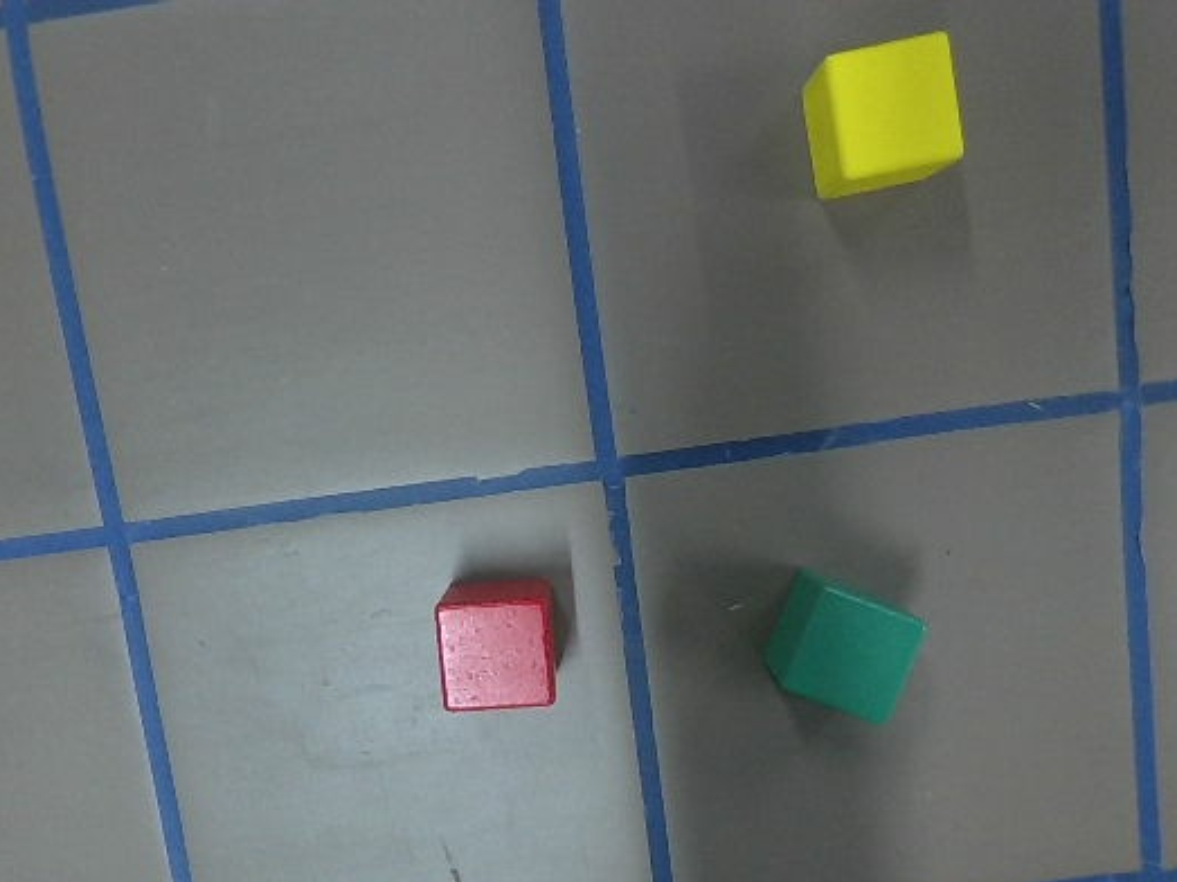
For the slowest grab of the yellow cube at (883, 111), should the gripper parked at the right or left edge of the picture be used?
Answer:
left
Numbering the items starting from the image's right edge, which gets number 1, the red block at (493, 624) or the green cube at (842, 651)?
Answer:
the green cube
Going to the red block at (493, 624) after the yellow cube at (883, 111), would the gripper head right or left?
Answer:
left
